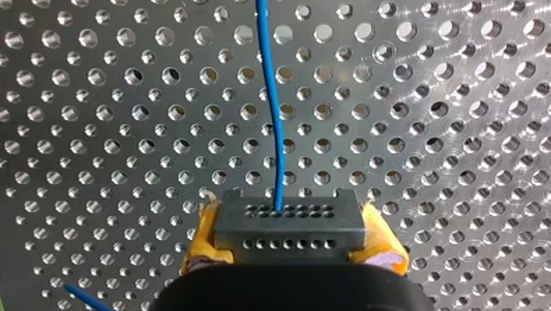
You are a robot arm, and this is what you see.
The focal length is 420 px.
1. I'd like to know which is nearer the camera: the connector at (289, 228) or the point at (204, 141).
the connector at (289, 228)
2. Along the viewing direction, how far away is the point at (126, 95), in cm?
23.0 centimetres
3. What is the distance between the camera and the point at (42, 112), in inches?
9.4 inches
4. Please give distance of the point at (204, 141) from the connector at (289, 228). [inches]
5.4 inches
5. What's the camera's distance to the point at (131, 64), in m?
0.223 metres
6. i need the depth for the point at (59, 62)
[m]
0.225 metres
